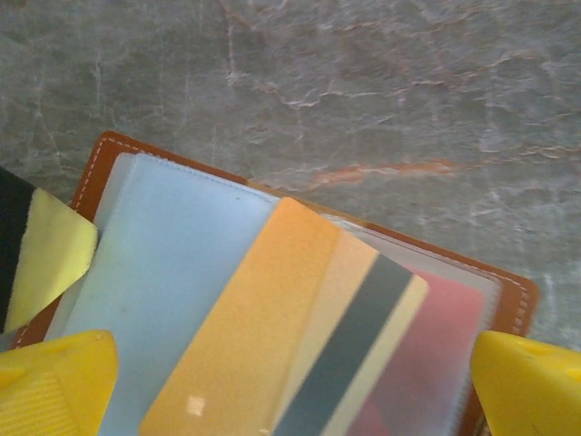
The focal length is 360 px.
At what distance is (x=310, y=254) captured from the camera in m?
0.11

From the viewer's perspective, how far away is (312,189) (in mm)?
131

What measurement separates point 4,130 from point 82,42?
0.04m

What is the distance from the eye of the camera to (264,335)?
11.2 cm

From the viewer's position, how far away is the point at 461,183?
131 millimetres

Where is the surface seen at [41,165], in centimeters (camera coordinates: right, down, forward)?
(-9.4, -1.8, 13.0)

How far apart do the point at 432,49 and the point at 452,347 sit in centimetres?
11.1

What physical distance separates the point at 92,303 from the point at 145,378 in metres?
0.03

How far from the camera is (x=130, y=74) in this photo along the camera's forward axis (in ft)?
0.43

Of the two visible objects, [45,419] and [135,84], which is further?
[135,84]

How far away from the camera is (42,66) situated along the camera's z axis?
0.13 m

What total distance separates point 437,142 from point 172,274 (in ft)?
0.35

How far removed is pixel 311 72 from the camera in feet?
0.44

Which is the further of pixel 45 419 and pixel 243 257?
pixel 243 257

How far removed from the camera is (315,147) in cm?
13.1

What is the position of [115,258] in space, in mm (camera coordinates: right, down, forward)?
(-61, 15, 120)

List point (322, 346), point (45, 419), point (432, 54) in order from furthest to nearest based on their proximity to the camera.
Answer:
point (432, 54) → point (322, 346) → point (45, 419)
